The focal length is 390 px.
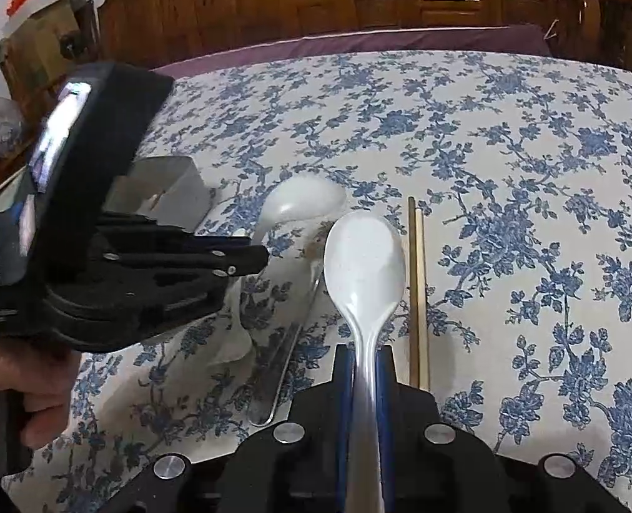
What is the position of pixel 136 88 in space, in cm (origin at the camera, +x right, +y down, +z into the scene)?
(-6.4, -5.8, 11.5)

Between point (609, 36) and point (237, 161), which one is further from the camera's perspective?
point (609, 36)

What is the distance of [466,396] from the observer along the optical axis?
0.660ft

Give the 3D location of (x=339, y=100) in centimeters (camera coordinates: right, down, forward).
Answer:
(2.8, -21.7, 50.2)

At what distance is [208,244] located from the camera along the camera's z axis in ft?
0.715

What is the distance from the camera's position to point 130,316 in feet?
0.428

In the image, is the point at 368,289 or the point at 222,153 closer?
the point at 368,289

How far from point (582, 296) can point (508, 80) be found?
14.92 inches

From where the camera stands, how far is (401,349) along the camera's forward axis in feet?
0.768

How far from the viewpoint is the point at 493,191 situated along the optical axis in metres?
0.309

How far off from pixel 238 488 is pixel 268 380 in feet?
0.606

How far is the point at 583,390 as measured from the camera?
0.178m

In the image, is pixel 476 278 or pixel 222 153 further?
pixel 222 153

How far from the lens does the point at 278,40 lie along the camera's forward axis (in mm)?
1293

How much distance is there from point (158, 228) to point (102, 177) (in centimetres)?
10.2

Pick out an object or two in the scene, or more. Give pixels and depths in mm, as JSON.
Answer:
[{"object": "blue floral tablecloth", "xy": [553, 217], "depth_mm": 273}, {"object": "white spoon", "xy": [364, 267], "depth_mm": 148}]

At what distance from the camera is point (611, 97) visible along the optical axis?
38.4cm

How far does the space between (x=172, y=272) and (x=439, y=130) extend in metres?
0.341
